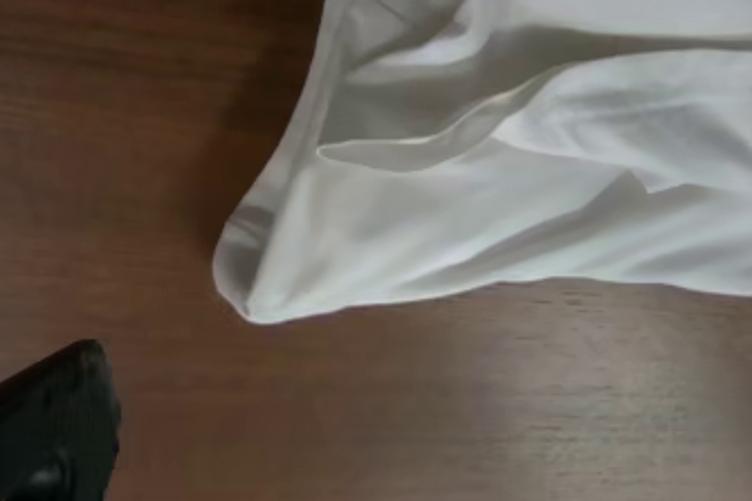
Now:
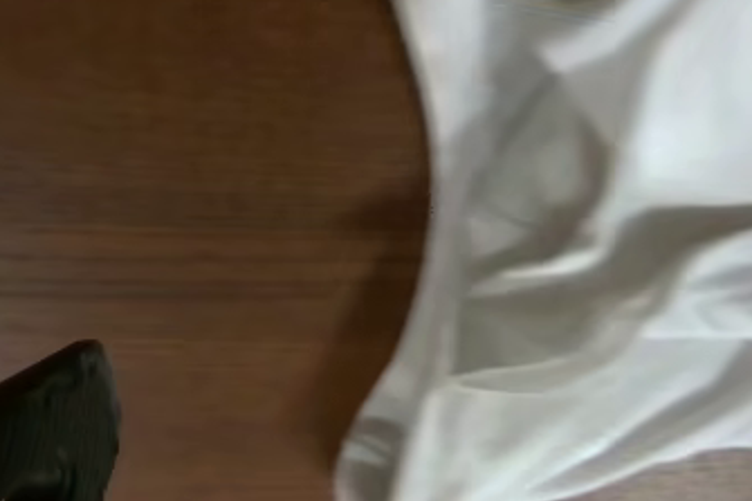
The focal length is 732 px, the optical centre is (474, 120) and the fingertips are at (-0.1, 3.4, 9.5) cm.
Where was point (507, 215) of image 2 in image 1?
[389, 8]
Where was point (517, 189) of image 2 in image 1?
out of view
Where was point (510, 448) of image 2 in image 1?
[377, 235]
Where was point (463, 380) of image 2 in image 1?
[328, 150]
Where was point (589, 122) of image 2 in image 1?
out of view
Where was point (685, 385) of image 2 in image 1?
[557, 207]
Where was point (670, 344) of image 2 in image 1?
[542, 160]
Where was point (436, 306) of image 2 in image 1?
[316, 93]
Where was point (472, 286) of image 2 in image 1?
[349, 72]
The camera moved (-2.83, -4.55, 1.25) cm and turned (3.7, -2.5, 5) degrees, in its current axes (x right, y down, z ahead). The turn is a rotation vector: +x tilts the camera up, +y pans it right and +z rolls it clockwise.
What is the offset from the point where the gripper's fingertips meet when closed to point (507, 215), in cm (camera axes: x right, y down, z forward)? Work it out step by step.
Match in image 1: (389, 8)
Lens distortion: small
Corrected for the turn = (389, 8) rotated by (-3.7, 2.5, -5) degrees = (414, 63)
Shift in y = 63 - 215 = -152 px
Pixels from centre = 63 - 120 = -57 px
Depth = (focal length · move down - pixels from centre · move ahead) / shift = (732 · (-4.55) - (-57) · 1.25) / (-152) = (-3330.6 - (-71.25)) / (-152) = -3259.35 / (-152) = 21.4 cm
Right of the camera = (x - centre x) · depth / focal length = (507 - 474) · 21.4 / 732 = 1.0 cm
Down from the camera = (y - centre y) · depth / focal length = (215 - 120) · 21.4 / 732 = 2.8 cm
Offset = (right, down, depth) - fingertips = (1.0, 2.8, 21.4) - (-0.1, 3.4, 9.5) = (1.1, -0.6, 11.9) cm
Would the fingertips close on that exact spot? no
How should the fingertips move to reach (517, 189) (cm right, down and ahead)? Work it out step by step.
Match in image 1: out of view, so can't triangulate
Depth ≈ 21.6 cm
Right of the camera = (x - centre x) · depth / focal length = (517 - 474) · 21.6 / 732 = 1.3 cm
Down from the camera = (y - centre y) · depth / focal length = (189 - 120) · 21.6 / 732 = 2.0 cm
Offset = (right, down, depth) - fingertips = (1.3, 2.0, 21.6) - (-0.1, 3.4, 9.5) = (1.4, -1.4, 12.1) cm
Would the fingertips close on that exact spot? no
